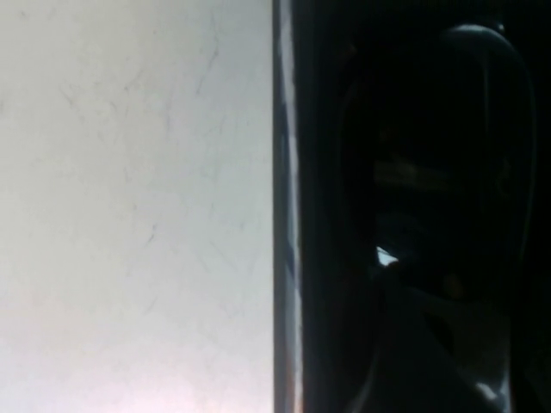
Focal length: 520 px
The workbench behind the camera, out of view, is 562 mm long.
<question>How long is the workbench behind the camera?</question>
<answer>562 mm</answer>
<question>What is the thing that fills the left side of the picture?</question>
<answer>It's a pale, flat surface with light scratches, though I can't tell what it belongs to.</answer>
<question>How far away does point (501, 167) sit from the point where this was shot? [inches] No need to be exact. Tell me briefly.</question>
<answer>Roughly 5 inches from the viewpoint.</answer>
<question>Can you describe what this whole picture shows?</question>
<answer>The left half is a pale, flat surface with faint scratches or scuff marks, ending in a straight vertical edge. The right half is very dark, with a few curved outlines and small bright glints that look like shiny black material. The image is blurry, so it's hard to say what the dark part is.</answer>
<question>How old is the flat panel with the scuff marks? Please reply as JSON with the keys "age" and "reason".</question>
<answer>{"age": null, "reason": "The photo can't show how old the panel is; marks on its surface don't reveal its age."}</answer>
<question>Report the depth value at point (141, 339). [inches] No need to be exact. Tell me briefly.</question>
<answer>That's 6 inches.</answer>
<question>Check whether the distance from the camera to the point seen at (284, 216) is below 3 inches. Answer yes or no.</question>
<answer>no</answer>
